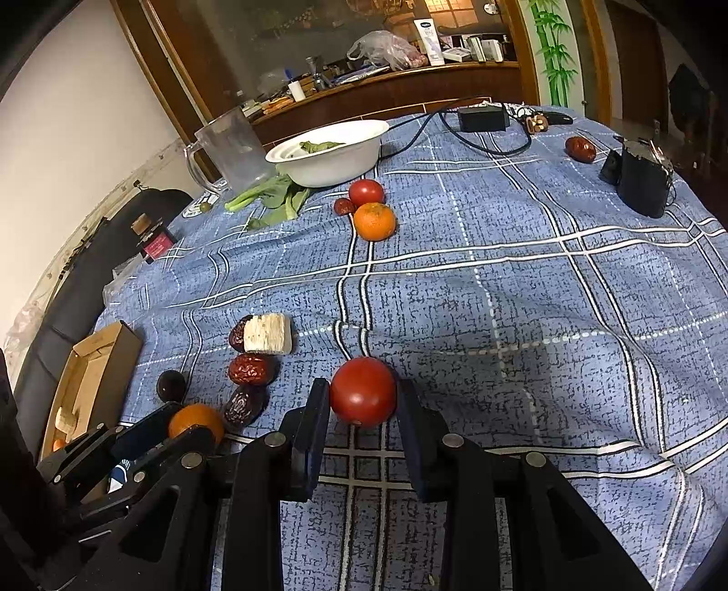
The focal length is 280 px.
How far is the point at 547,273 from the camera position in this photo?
142 mm

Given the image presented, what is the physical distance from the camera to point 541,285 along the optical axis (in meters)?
0.138

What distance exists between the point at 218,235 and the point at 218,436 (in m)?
0.294

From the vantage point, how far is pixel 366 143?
0.253m

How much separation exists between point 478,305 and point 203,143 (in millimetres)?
422

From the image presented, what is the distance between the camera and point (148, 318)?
25.2cm

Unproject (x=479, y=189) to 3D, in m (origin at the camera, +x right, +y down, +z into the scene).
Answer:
(0.106, -0.110, 0.214)

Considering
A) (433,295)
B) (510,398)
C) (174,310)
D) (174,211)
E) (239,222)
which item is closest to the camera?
(510,398)

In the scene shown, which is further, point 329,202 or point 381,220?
point 329,202

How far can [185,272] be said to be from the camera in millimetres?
283

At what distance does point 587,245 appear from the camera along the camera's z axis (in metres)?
0.140

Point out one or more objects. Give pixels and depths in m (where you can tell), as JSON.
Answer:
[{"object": "lone date", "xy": [580, 149]}, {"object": "white bowl", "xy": [359, 155], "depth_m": 0.262}, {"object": "red tomato", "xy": [362, 390], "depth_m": 0.108}, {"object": "black clip", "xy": [640, 179]}]

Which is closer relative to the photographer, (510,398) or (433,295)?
(510,398)

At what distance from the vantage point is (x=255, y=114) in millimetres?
816

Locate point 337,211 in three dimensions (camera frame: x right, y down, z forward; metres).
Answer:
(-0.020, -0.094, 0.245)

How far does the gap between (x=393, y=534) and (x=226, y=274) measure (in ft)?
0.866

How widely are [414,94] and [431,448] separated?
861mm

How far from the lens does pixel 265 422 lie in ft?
0.474
